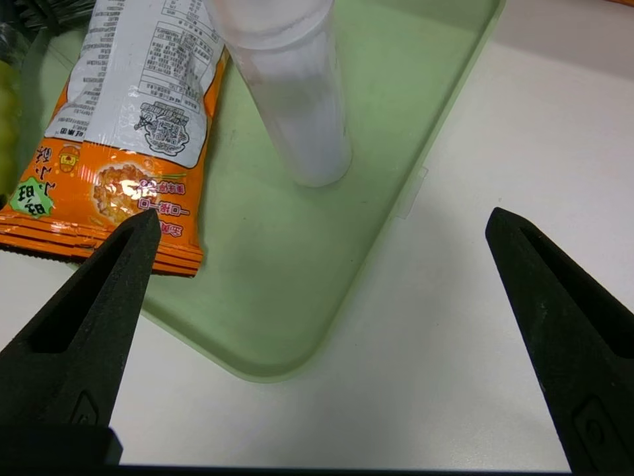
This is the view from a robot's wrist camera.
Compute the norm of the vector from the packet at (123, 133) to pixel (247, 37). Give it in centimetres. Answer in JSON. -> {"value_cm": 11.1}
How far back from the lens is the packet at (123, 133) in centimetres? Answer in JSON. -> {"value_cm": 20.4}
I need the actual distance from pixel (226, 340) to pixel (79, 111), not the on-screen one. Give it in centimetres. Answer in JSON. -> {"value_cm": 13.9}
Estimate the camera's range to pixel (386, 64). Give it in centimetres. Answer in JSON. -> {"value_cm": 25.0}
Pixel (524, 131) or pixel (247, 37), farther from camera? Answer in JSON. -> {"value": "pixel (524, 131)"}
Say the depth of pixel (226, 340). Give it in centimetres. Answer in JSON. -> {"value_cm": 22.0}
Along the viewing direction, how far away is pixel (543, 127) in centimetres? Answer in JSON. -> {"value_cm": 23.0}
